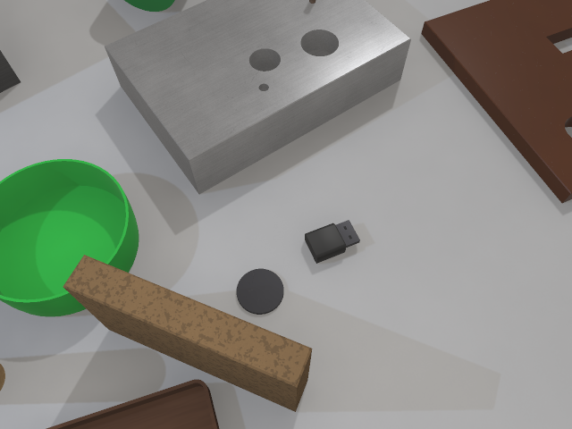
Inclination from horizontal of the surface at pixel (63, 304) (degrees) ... 88°
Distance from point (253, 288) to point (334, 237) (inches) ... 2.0 inches
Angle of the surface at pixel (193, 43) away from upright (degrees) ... 90°
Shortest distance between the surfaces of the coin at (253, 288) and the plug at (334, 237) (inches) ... 0.9 inches
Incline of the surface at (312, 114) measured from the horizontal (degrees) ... 90°
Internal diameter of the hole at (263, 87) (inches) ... 0.2 inches
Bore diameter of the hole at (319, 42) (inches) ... 0.9 inches
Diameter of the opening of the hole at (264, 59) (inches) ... 0.8 inches
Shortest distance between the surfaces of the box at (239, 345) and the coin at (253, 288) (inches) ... 0.8 inches
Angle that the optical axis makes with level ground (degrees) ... 61°
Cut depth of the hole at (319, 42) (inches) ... 0.7 inches
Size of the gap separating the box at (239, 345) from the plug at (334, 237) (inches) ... 2.3 inches
